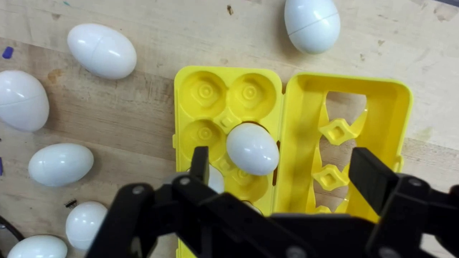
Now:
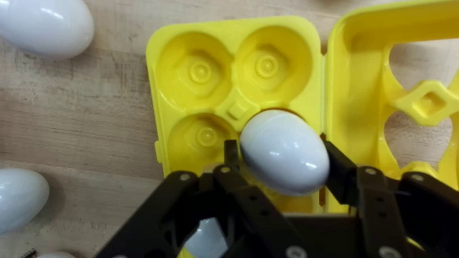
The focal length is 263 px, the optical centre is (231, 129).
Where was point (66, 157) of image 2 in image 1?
[106, 139]
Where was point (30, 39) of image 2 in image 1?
[102, 69]
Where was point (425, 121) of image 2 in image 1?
[334, 142]
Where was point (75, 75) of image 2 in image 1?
[118, 85]
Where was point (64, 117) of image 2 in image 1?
[107, 112]
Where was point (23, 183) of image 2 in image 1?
[80, 154]
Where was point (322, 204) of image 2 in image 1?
[274, 184]
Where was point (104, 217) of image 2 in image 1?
[127, 182]
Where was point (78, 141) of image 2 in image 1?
[115, 128]
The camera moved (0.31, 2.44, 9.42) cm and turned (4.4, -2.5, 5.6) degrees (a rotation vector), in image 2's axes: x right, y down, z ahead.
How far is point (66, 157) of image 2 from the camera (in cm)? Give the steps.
In image 1: (106, 139)
Lens distortion: small
With the camera's turn undone = (106, 139) rotated by (-4.4, 2.5, -5.6) degrees = (121, 170)
Parallax in x = 121 - 66 = 55 px
Pixels from centre = 121 - 231 = -110 px
Depth = (focal length * move right - pixels from centre * move ahead) / parallax = (263 * 0.31 - (-110) * 9.42) / 55 = (81.53 - (-1036.2)) / 55 = 1117.73 / 55 = 20.3 cm
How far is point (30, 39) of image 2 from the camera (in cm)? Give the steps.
In image 1: (102, 69)
Lens distortion: small
With the camera's turn undone = (102, 69) rotated by (-4.4, 2.5, -5.6) degrees = (113, 103)
Parallax in x = 113 - 30 = 83 px
Pixels from centre = 113 - 231 = -118 px
Depth = (focal length * move right - pixels from centre * move ahead) / parallax = (263 * 0.31 - (-118) * 9.42) / 83 = (81.53 - (-1111.56)) / 83 = 1193.09 / 83 = 14.4 cm
